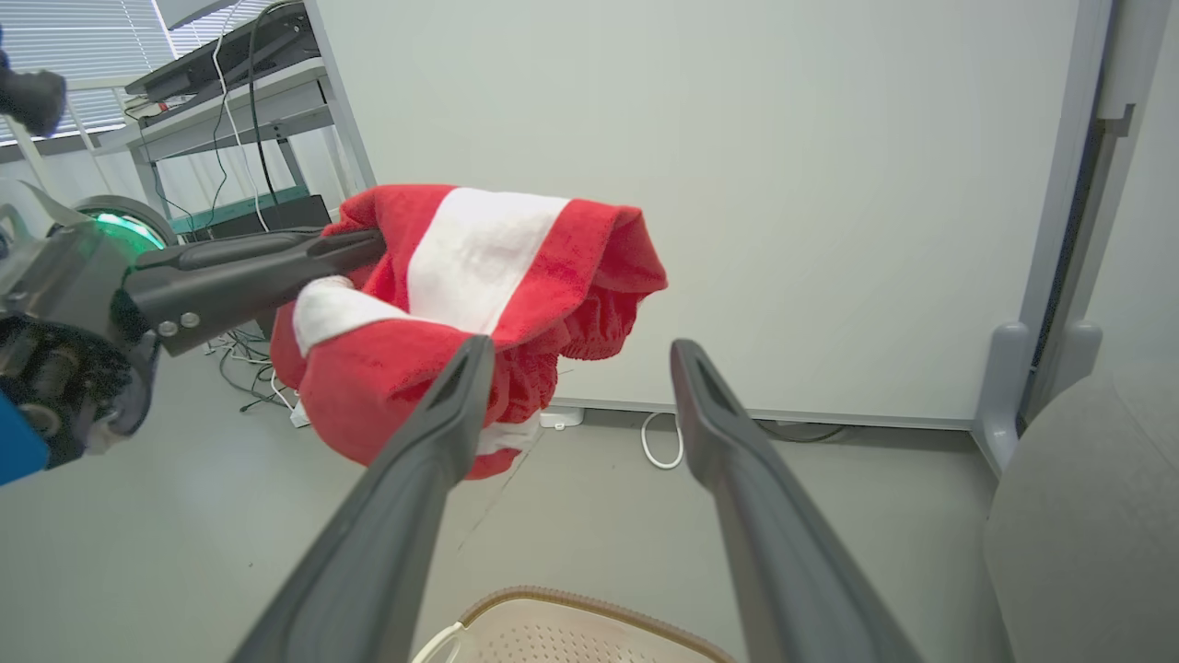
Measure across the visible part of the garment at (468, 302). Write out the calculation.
True span ≈ 13.2 cm
Opposite edges: (272, 348), (658, 259)
Span in the image = √((658 - 272)² + (348 - 259)²) = 396 px
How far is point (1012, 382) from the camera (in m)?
0.60
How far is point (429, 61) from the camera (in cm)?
66.8
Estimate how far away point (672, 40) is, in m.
0.55
